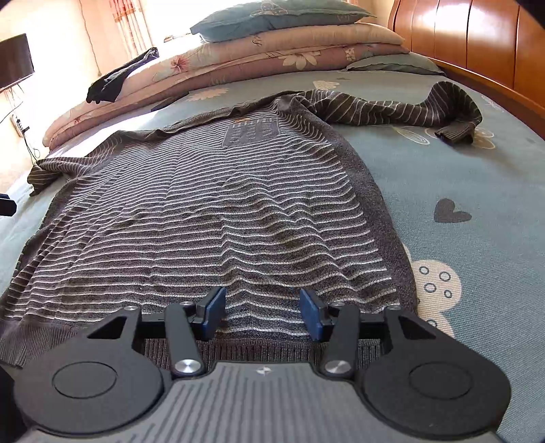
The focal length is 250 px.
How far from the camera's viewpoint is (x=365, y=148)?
0.290 meters

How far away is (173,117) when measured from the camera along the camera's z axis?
0.592 metres

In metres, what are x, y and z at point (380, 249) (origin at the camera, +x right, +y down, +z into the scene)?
(0.086, 0.011, 0.174)

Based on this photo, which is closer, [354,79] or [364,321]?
[364,321]

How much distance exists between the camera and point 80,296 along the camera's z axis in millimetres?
195

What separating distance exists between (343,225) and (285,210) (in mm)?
53

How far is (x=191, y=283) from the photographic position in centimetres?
18.6

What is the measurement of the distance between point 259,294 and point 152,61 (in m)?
1.169

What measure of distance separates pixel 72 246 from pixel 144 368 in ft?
0.960

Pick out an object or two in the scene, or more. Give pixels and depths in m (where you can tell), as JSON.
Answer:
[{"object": "wooden headboard", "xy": [477, 44]}, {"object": "blue bedsheet", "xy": [460, 191], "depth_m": 0.204}, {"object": "black garment", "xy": [115, 80], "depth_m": 0.813}]

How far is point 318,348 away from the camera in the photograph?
0.440 ft

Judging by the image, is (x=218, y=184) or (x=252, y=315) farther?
(x=218, y=184)

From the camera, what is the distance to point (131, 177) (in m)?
0.365

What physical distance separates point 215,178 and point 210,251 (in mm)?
114

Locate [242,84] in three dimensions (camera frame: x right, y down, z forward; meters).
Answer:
(-0.074, -0.521, 0.771)

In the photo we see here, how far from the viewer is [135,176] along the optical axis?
364 mm

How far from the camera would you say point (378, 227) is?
18.4 cm

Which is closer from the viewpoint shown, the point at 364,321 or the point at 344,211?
the point at 364,321
